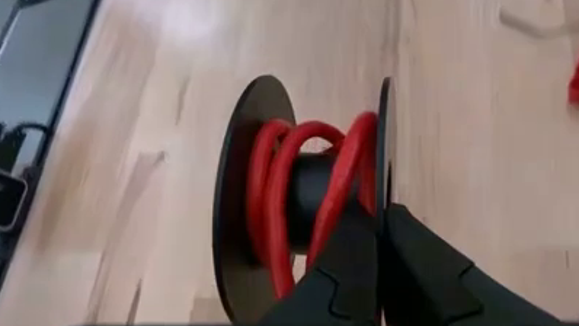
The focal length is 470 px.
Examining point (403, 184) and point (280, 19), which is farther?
point (280, 19)

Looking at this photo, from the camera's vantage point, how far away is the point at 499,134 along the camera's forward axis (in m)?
0.239

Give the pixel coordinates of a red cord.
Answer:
(278, 205)

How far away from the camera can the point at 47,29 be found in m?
2.152

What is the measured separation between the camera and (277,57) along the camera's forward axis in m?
0.337

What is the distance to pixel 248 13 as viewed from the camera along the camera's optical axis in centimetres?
37.1

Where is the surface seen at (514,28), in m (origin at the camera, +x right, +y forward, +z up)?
(0.129, 0.257, 0.077)

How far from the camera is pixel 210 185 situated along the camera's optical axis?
319 millimetres

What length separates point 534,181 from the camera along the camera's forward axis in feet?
0.727

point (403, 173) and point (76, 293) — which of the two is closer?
point (403, 173)

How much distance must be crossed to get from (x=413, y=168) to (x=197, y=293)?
149mm

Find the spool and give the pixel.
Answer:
[381,146]

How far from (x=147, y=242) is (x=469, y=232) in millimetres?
209

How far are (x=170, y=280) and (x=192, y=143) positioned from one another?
96 mm

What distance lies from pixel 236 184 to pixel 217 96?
0.804ft

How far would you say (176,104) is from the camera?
1.206 feet

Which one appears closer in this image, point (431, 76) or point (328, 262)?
point (328, 262)

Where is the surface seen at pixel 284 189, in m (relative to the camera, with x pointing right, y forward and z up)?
(-0.001, 0.115, -0.006)

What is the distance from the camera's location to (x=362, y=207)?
101mm
